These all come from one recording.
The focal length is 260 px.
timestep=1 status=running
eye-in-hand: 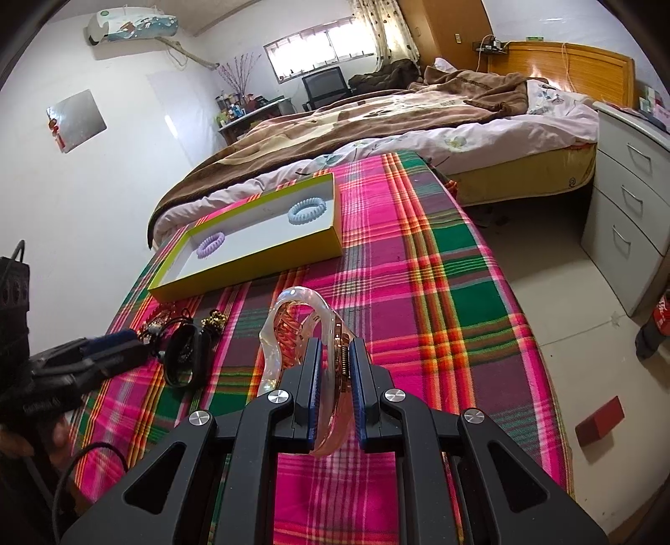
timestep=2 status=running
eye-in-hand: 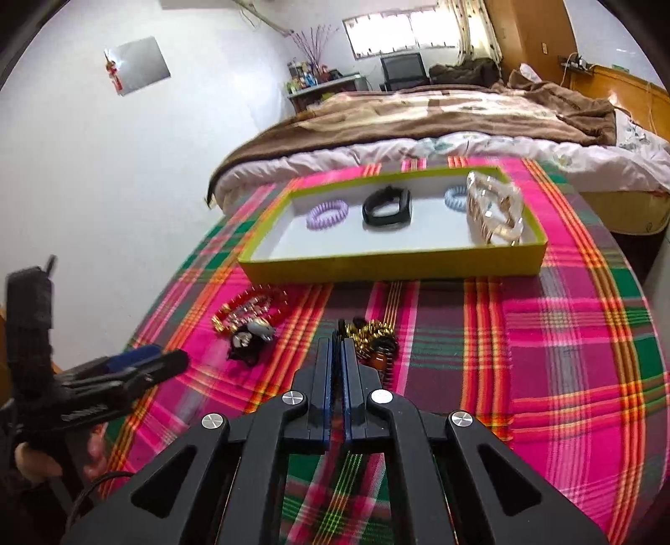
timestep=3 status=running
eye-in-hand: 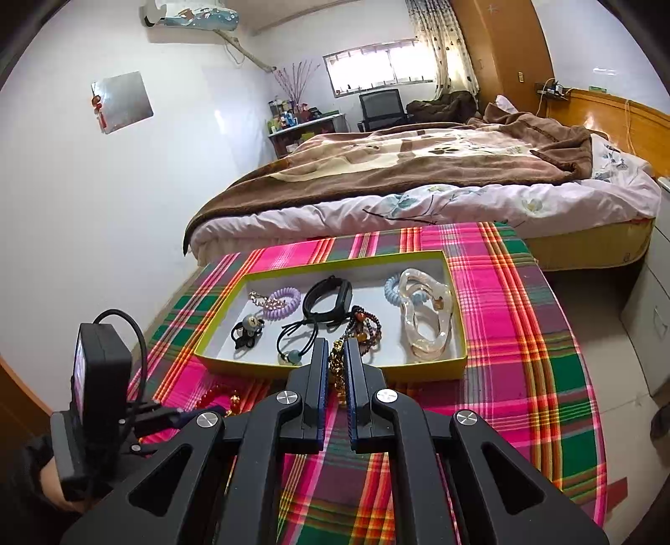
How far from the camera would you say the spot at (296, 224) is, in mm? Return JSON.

{"answer_mm": 734}

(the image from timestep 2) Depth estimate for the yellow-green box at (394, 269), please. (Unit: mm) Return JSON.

{"answer_mm": 201}

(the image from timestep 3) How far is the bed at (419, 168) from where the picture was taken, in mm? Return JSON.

{"answer_mm": 803}

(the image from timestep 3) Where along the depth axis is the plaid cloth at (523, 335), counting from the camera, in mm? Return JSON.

{"answer_mm": 197}

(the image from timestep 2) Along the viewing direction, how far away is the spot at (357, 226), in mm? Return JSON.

{"answer_mm": 281}

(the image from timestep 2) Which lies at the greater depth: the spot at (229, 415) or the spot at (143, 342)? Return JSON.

{"answer": "spot at (143, 342)"}

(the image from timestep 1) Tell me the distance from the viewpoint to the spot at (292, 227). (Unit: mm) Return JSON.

{"answer_mm": 327}

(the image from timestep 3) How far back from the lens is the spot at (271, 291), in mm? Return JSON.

{"answer_mm": 362}

